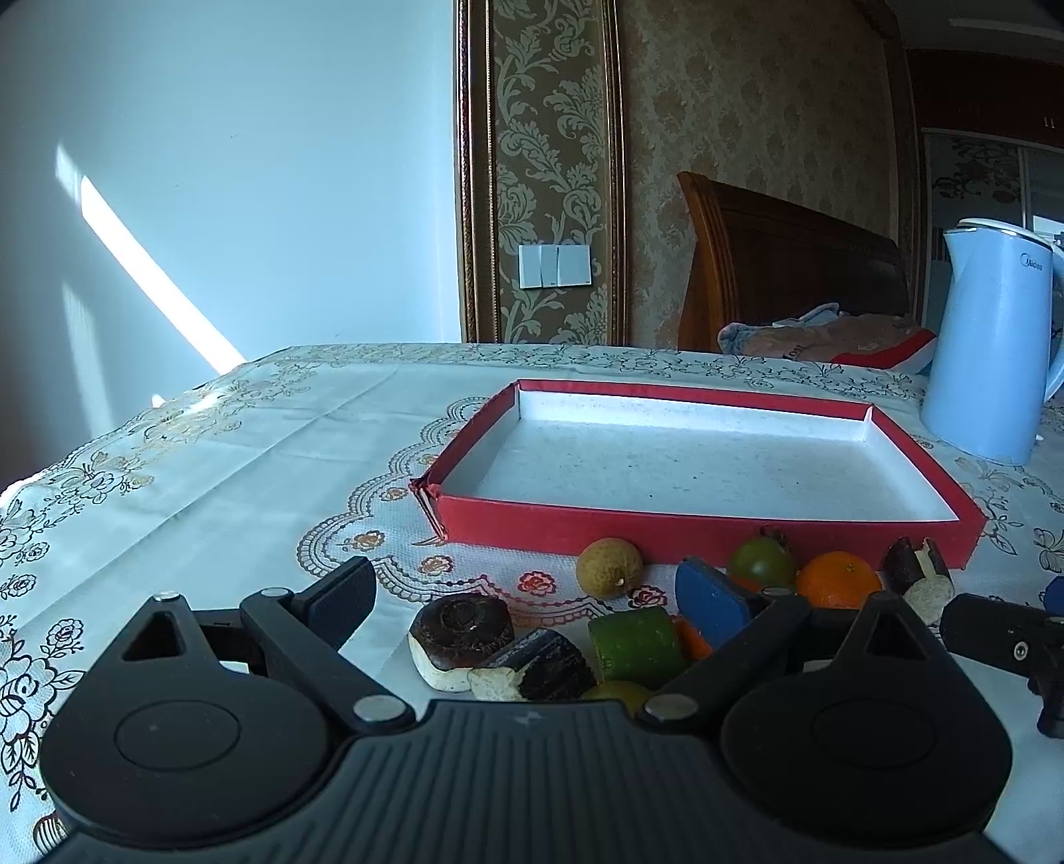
Would the left-right distance between the chocolate-topped bun at 456,631 and the green tomato at 763,562 start shrinking if the chocolate-topped bun at 456,631 rolled toward the left of the picture?
A: no
B: yes
A
Which side of the green tomato at 763,562 is the inner side, facing the chocolate-topped bun at 456,631, in the image, left or right?
A: left
B: right
A
